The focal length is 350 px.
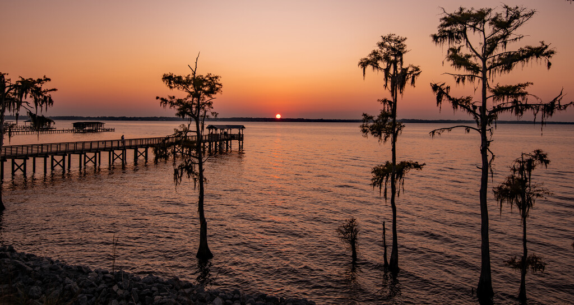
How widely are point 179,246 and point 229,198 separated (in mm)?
13216

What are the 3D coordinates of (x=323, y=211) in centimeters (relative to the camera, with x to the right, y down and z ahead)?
(326, 520, 3094)

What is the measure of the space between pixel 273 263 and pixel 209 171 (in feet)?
110

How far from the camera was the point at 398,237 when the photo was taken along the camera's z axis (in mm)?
24156

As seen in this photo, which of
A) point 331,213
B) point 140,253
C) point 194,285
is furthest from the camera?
point 331,213

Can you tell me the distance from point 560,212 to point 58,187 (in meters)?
48.2

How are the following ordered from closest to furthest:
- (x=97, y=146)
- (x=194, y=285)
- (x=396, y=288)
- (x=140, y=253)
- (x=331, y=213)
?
1. (x=194, y=285)
2. (x=396, y=288)
3. (x=140, y=253)
4. (x=331, y=213)
5. (x=97, y=146)

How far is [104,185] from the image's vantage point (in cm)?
3834

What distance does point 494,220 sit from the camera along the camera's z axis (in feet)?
94.1

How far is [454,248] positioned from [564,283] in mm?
5826

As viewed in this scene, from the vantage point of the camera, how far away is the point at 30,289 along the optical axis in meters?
11.4

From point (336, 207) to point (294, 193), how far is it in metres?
7.33

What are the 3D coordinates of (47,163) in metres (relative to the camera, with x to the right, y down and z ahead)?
(-37.12, 1.78, 54.16)

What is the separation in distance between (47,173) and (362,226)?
41.2m

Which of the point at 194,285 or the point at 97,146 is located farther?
the point at 97,146

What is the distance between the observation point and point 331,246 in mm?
22344

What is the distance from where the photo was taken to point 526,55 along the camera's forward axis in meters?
13.0

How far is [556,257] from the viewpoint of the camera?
21109 mm

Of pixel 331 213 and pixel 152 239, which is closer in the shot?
pixel 152 239

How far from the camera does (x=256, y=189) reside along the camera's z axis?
131 feet

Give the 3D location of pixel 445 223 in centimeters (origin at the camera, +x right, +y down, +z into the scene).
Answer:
(1251, 565, 2756)

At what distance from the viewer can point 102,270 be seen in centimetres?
1472
